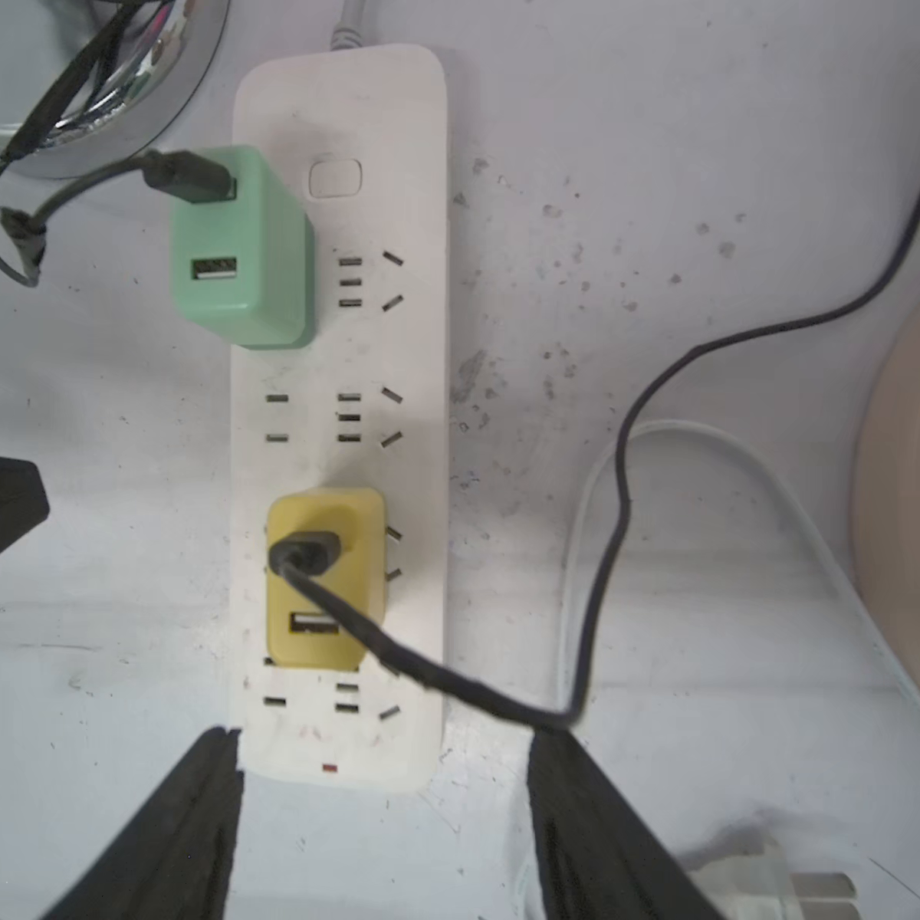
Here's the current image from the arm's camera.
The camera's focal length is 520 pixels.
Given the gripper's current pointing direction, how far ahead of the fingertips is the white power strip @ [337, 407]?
About 9.9 cm
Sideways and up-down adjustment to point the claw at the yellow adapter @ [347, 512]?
Left 1.2 cm; up 1.9 cm
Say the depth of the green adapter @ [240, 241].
About 13.1 cm
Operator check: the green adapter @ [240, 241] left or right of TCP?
Left
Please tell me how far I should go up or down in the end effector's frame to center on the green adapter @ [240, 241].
Up 7.6 cm
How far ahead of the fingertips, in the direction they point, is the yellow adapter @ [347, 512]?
About 4.8 cm
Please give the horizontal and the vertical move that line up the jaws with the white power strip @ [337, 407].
Left 2.0 cm; up 2.6 cm
